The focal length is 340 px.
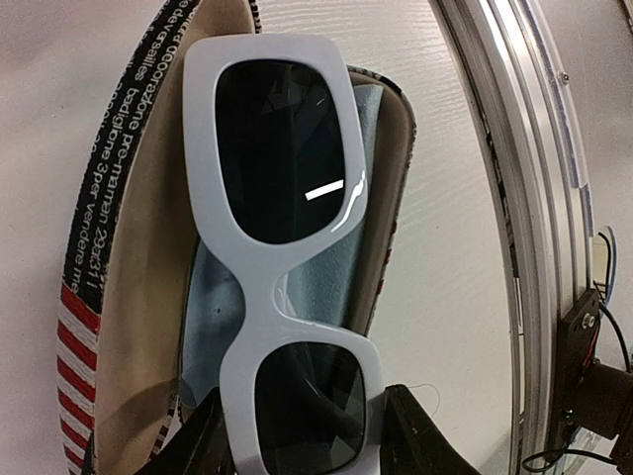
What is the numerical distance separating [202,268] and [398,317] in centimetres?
11.0

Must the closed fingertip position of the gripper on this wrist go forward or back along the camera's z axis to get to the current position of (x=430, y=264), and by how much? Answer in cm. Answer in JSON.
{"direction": "forward", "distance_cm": 7.1}

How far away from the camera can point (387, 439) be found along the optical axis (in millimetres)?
83

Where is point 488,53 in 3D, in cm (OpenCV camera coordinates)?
(11.1, -10.9, 16.7)

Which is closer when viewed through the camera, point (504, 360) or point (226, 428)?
point (226, 428)

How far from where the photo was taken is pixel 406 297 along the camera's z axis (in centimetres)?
16.0

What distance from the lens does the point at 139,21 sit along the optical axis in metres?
0.105

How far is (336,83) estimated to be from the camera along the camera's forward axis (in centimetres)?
8.5

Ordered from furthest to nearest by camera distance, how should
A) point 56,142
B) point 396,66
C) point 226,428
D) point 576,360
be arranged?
point 576,360, point 396,66, point 56,142, point 226,428

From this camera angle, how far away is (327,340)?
8.1cm

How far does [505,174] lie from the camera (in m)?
0.182

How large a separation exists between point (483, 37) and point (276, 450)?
0.759ft

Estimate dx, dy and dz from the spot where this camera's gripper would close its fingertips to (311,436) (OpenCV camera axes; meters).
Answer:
(0.001, 0.006, -0.008)

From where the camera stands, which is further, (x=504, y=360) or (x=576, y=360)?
(x=576, y=360)

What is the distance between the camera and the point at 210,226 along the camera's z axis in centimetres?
7.7

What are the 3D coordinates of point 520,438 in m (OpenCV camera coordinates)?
(0.200, 0.195, 0.231)

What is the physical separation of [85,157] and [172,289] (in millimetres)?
68

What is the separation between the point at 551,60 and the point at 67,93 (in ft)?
0.956

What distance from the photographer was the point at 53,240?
0.333ft

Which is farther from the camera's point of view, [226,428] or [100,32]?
[100,32]

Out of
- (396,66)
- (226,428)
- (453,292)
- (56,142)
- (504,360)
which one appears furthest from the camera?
(504,360)

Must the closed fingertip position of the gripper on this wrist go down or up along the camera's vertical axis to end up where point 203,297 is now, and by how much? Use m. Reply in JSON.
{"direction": "up", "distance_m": 0.036}

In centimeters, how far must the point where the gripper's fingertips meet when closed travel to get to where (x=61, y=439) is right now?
11.7

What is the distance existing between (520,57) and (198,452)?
0.257m

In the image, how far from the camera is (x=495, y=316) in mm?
189

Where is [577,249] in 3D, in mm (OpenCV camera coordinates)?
(216, 15, 210)

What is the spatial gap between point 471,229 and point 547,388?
0.620 feet
